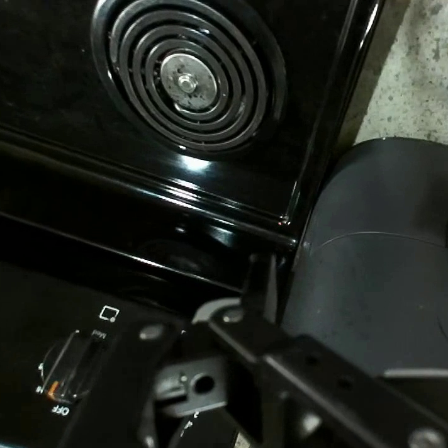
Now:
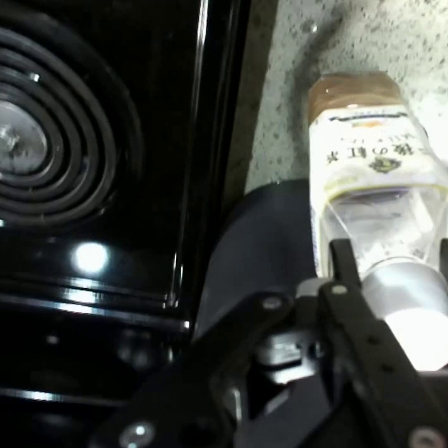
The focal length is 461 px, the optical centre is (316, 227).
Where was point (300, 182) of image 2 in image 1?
[402, 138]
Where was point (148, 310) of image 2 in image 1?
[267, 225]
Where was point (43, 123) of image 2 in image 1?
[216, 74]
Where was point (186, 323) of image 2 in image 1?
[294, 240]
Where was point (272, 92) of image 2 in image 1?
[394, 61]
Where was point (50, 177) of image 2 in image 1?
[214, 115]
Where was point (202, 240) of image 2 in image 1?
[318, 177]
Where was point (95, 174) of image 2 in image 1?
[247, 116]
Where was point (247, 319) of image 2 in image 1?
on the gripper
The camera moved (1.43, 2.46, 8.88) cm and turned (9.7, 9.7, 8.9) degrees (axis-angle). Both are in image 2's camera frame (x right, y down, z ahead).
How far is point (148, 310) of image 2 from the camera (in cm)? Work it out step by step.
In image 1: (267, 225)
Lens distortion: small
Corrected for the turn = (267, 225) rotated by (-9.7, -9.7, -8.9) degrees = (191, 319)
Disparity in x = 191 - 148 = 43 px
Pixels from centre = 191 - 316 = -125 px
Depth = (focal length * move right - pixels from centre * move ahead) / disparity = (461 * 1.43 - (-125) * 8.88) / 43 = (659.23 - (-1110)) / 43 = 1769.23 / 43 = 41.1 cm
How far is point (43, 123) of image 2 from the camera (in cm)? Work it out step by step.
In image 1: (216, 74)
Lens distortion: small
Corrected for the turn = (216, 74) rotated by (-9.7, -9.7, -8.9) degrees = (119, 174)
Disparity in x = 119 - 43 = 76 px
Pixels from centre = 119 - 316 = -197 px
Depth = (focal length * move right - pixels from centre * move ahead) / disparity = (461 * 1.43 - (-197) * 8.88) / 76 = (659.23 - (-1749.36)) / 76 = 2408.59 / 76 = 31.7 cm
